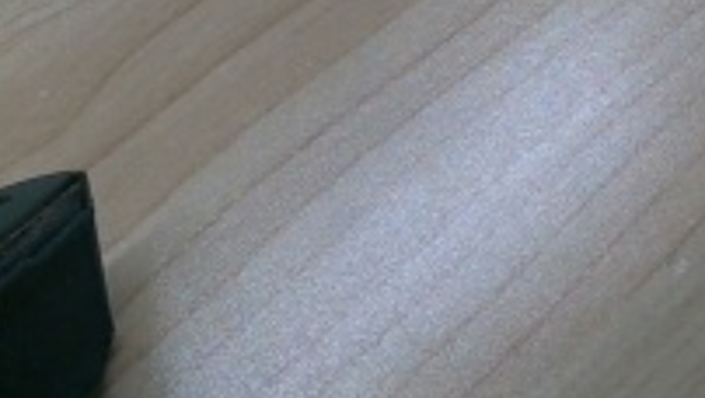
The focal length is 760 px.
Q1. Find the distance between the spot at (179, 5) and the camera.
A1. 122 mm

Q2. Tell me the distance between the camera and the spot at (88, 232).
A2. 85 mm

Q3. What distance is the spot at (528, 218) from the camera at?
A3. 104 mm

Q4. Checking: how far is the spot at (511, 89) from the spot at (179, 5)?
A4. 53 mm

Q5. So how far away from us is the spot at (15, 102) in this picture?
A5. 116 mm

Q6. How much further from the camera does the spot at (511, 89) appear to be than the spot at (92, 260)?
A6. 26 mm

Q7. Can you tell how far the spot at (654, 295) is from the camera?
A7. 99 mm

